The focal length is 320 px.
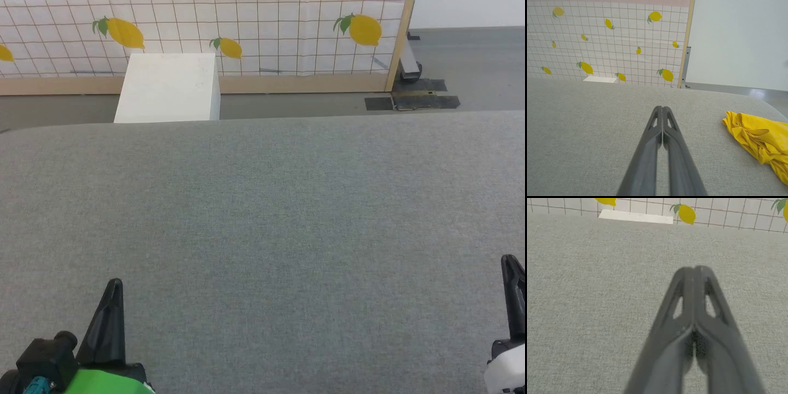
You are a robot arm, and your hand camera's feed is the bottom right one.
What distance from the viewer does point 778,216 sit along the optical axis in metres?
0.947

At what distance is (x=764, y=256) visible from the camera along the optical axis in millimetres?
397

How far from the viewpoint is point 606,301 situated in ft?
1.021

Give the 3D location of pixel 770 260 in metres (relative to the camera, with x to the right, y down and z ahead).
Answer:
(0.140, -0.045, 0.388)

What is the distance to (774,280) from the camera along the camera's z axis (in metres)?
0.351

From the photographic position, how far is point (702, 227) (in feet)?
1.506

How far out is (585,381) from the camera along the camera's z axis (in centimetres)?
24.7

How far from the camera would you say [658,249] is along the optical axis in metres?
0.393

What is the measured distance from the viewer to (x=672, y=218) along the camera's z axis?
0.971 metres

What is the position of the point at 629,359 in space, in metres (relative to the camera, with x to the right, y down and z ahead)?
(-0.022, 0.049, 0.262)

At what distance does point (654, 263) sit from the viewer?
1.199ft
